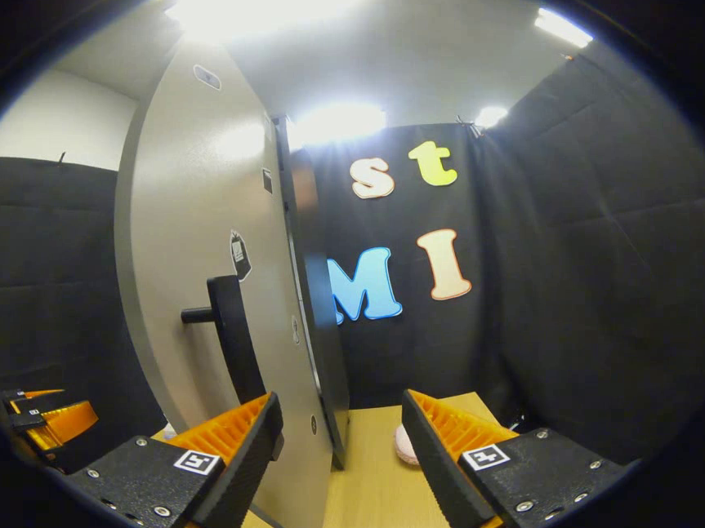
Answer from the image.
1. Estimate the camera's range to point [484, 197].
Roughly 101.2 cm.
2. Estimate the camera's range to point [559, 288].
Roughly 66.3 cm.
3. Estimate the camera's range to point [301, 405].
Roughly 34.7 cm.
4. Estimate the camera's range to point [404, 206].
Roughly 105.1 cm.
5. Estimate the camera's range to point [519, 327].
Roughly 80.9 cm.
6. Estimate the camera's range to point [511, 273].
Roughly 87.2 cm.
